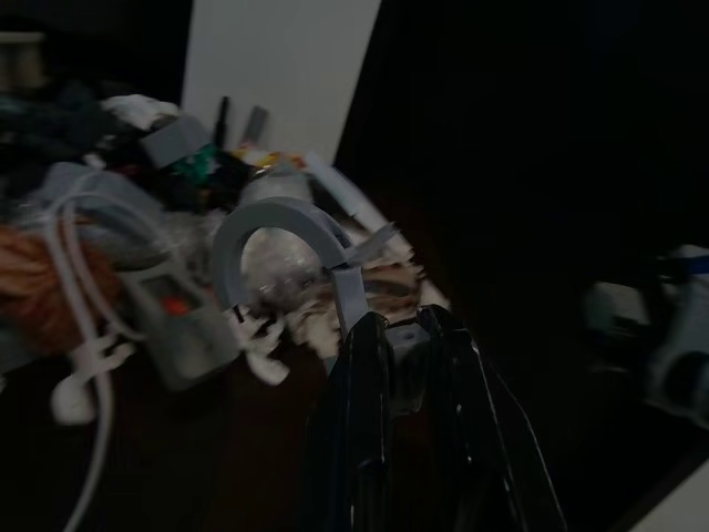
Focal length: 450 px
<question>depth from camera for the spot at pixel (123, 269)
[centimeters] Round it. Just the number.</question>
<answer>31</answer>
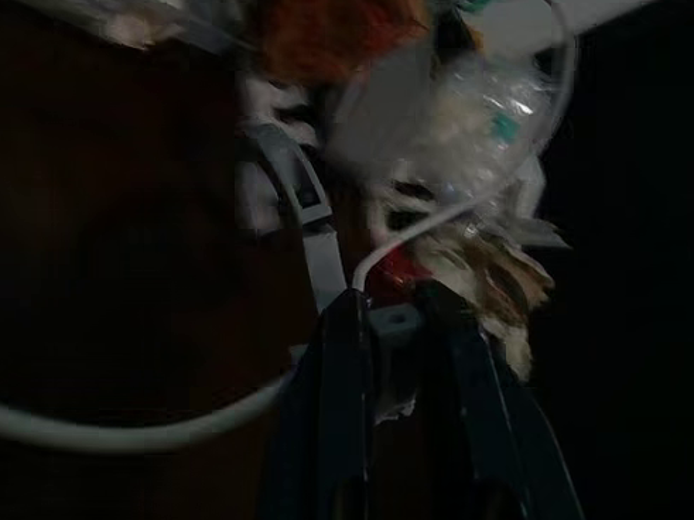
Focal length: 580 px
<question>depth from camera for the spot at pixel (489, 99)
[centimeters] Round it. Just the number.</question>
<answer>37</answer>
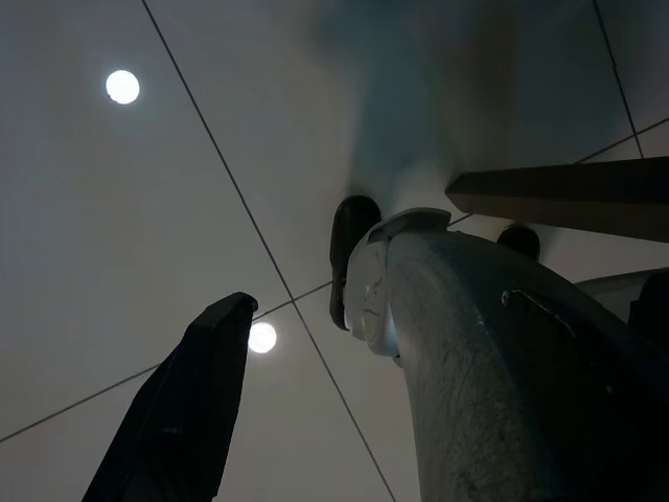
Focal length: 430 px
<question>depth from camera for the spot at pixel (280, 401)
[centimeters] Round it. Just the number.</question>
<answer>64</answer>
